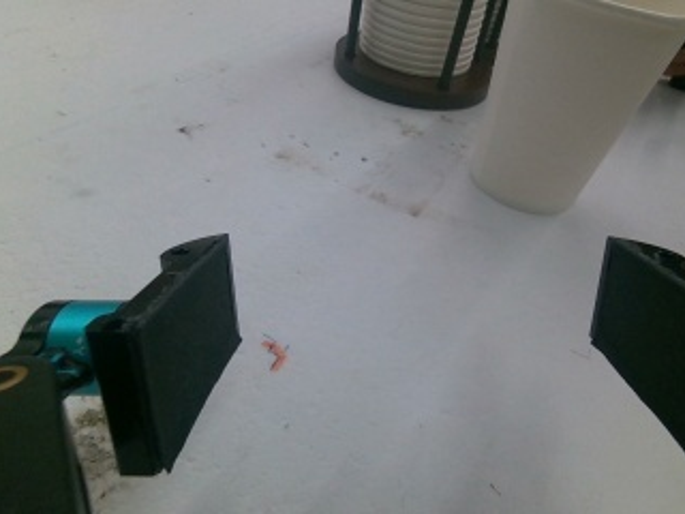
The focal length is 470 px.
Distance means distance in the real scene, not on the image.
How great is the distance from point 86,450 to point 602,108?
197 mm

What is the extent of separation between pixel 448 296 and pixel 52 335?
12.5cm

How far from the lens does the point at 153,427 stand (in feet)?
0.234

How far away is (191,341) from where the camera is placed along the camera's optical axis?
0.277ft

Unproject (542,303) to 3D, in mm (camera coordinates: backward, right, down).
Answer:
(-171, 76, 17)

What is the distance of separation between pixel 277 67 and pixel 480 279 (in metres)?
0.202

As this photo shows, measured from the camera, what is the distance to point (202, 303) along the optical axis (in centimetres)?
8.9

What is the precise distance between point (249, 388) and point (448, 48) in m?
0.221

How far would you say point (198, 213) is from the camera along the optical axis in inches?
7.45

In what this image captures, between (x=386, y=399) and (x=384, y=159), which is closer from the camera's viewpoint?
(x=386, y=399)

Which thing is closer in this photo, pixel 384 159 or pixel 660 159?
pixel 384 159

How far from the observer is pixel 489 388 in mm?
142

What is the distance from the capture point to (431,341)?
0.503ft

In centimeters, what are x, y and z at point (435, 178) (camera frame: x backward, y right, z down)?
(-22.6, 4.6, -3.8)

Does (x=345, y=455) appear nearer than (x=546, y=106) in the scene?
Yes

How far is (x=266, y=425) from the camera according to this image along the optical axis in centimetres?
12.7

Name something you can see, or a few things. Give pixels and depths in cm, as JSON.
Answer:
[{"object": "lone cup", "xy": [574, 99], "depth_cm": 17.3}]

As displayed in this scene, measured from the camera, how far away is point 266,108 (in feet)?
0.849
